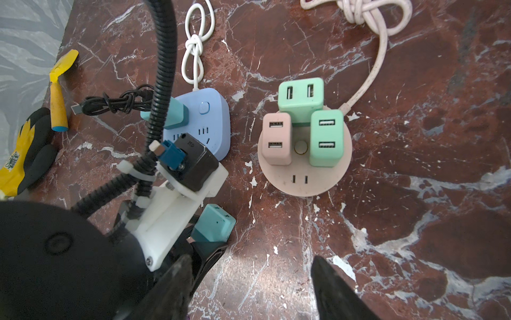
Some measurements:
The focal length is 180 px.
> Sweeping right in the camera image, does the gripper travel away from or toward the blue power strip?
away from
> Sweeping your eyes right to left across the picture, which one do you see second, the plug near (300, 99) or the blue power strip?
the blue power strip
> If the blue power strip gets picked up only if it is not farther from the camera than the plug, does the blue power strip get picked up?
no
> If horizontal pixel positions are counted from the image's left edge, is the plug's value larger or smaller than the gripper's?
larger
